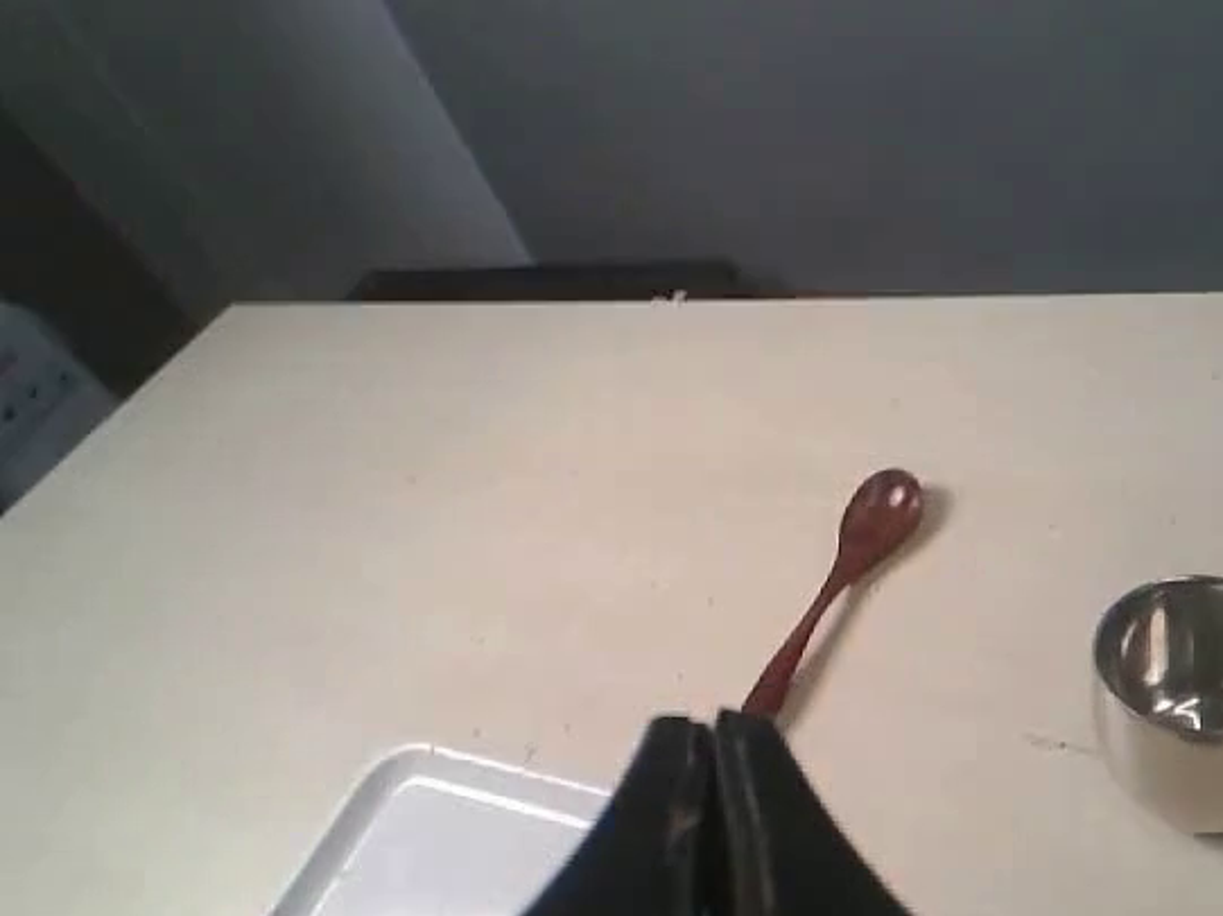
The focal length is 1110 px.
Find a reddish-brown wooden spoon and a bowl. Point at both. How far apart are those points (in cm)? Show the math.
Reddish-brown wooden spoon: pixel (887, 507), depth ≈ 57.2 cm
Bowl: pixel (1208, 718), depth ≈ 39.7 cm
Offset in the image plane ≈ 11.3 cm
Depth offset = 57.2 - 39.7 = 17.5 cm
Total distance = √(offset in the image plane² + depth offset²) = √(11.3² + 17.5²) = 20.8 cm
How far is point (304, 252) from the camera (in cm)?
151.6
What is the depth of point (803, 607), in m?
0.563
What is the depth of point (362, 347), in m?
0.958
